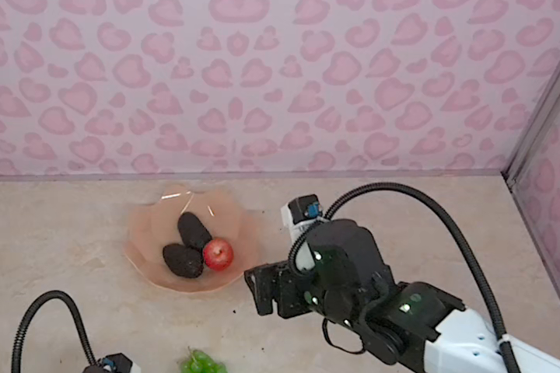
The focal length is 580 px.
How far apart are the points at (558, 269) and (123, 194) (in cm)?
87.4
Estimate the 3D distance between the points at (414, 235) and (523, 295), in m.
0.215
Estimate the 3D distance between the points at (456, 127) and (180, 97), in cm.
56.1
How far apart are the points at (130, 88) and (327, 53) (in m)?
0.371
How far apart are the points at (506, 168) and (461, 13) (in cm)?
40.8
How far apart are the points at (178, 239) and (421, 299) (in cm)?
58.9
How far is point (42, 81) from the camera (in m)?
1.089
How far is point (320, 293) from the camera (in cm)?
68.2
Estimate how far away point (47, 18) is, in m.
0.992
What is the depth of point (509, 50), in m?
1.048
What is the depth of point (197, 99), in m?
1.124
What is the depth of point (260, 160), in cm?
124.4
